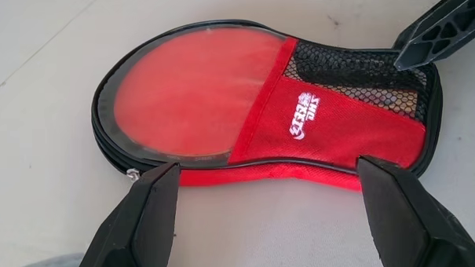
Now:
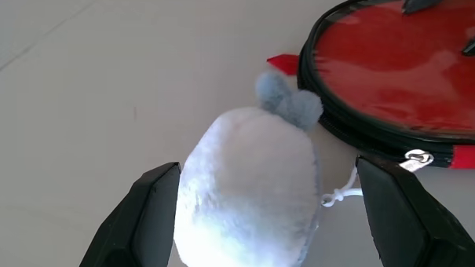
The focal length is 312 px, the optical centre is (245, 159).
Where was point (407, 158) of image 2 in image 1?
hidden
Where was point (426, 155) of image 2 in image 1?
hidden
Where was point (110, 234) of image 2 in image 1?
on the gripper
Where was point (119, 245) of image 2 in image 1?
on the gripper
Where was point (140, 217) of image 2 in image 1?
on the gripper
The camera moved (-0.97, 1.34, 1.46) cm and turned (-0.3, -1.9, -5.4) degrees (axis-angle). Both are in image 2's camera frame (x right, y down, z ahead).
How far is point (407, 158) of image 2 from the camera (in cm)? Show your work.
In image 1: hidden, so can't triangulate
Depth by eye ~ 18.8 cm
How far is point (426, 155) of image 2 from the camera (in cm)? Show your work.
In image 1: hidden, so can't triangulate
Depth by eye ~ 18.2 cm
